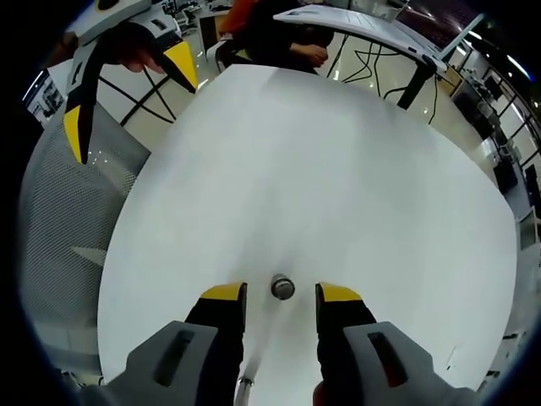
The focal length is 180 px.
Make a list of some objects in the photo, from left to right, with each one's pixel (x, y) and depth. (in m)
small metal cylinder: [282, 288]; 0.103 m
white desk: [309, 178]; 0.196 m

